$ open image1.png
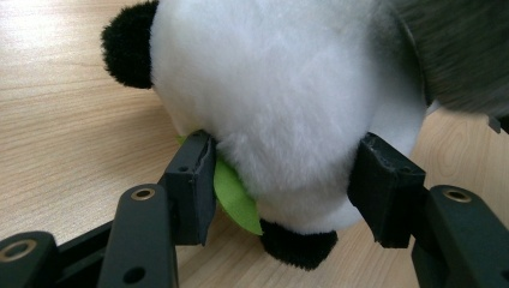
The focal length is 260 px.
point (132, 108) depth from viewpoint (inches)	6
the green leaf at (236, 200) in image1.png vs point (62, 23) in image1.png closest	green leaf at (236, 200) in image1.png
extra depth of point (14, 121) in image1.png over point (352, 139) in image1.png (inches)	1
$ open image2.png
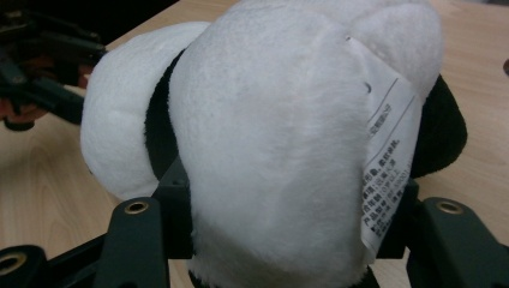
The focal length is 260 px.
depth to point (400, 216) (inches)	3
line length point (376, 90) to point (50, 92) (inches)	8
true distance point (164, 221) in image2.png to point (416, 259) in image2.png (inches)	3
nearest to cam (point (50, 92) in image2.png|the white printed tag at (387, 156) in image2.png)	white printed tag at (387, 156) in image2.png
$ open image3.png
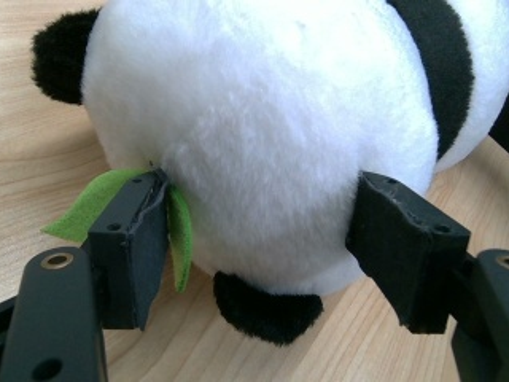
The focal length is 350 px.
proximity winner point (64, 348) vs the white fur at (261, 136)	point (64, 348)
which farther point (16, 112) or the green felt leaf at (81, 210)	point (16, 112)
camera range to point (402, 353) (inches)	7
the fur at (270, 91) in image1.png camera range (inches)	4
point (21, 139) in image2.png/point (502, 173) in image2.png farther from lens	point (21, 139) in image2.png
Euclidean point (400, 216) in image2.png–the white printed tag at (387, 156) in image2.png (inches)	1
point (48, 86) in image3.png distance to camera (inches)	5
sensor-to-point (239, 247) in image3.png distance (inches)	4
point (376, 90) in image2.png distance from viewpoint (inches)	2
